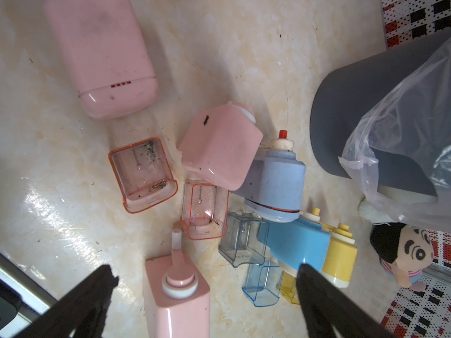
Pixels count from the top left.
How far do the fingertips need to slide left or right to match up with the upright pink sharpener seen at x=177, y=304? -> 2.3 cm to the left
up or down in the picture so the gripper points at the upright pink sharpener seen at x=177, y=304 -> down
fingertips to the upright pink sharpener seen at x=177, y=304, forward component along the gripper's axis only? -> about 3.7 cm
